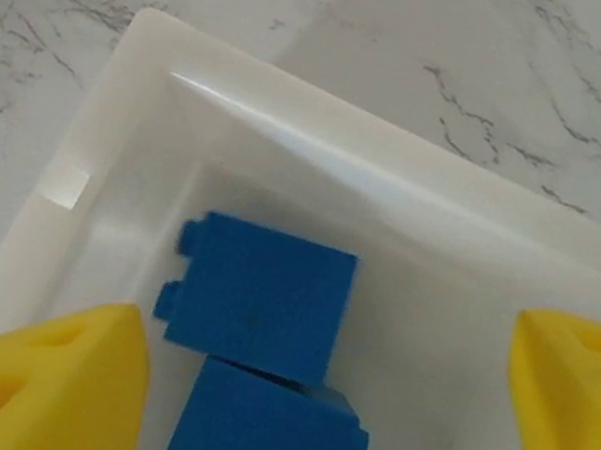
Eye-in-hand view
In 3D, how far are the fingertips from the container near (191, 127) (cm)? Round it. 5
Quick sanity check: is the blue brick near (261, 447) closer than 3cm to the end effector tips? No
